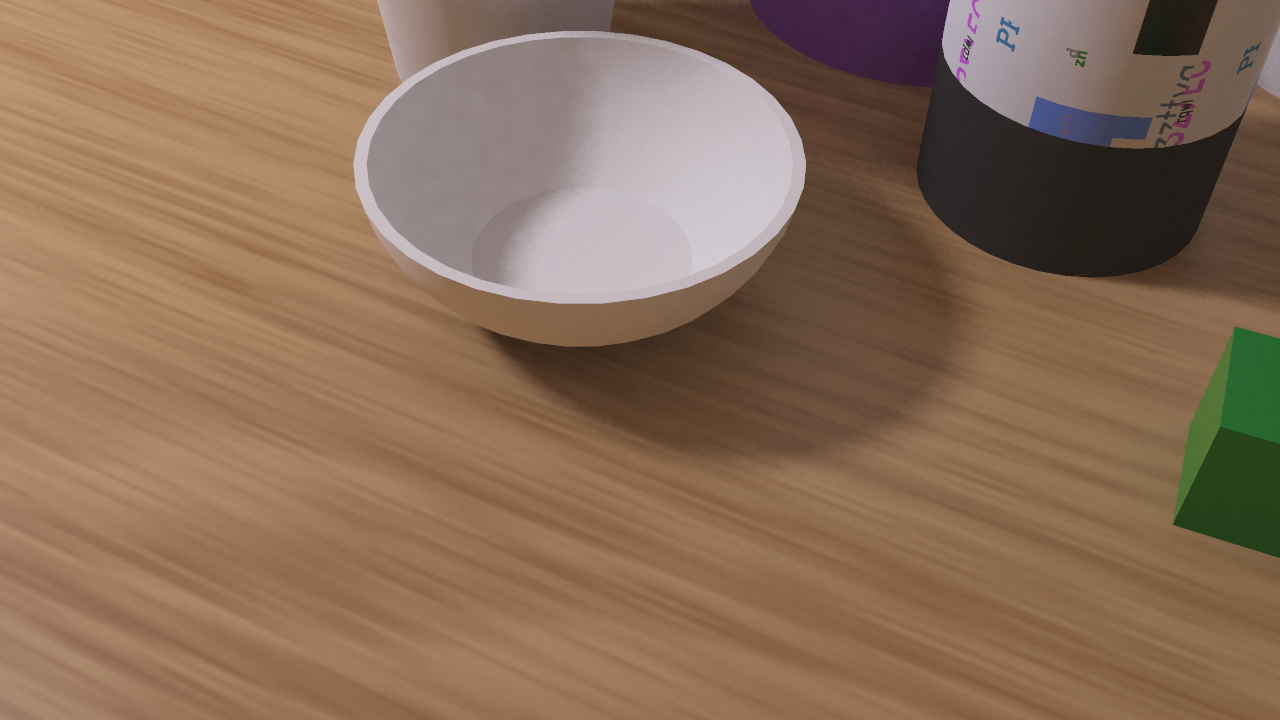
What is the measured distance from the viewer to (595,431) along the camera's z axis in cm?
30.2

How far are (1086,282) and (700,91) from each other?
0.357 ft

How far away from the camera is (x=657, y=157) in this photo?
356mm

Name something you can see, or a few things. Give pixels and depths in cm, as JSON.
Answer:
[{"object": "bowl", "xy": [579, 184], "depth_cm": 35.8}]

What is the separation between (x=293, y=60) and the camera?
15.92 inches

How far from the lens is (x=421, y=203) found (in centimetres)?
33.4

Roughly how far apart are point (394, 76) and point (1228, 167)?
0.24 meters

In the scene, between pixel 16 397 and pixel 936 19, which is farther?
pixel 936 19

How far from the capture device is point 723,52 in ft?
1.35

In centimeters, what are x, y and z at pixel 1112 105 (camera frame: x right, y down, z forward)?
(10.7, -5.8, 30.7)

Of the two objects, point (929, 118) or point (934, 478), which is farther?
point (929, 118)

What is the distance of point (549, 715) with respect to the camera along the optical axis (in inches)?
9.93

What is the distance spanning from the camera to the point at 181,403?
306 mm

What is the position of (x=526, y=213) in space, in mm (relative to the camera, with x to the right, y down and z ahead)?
(-29, -38, 350)

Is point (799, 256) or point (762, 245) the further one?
point (799, 256)

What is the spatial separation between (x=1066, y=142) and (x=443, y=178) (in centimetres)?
15.2

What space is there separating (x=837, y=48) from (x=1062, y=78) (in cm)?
10.7

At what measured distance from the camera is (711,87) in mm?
345
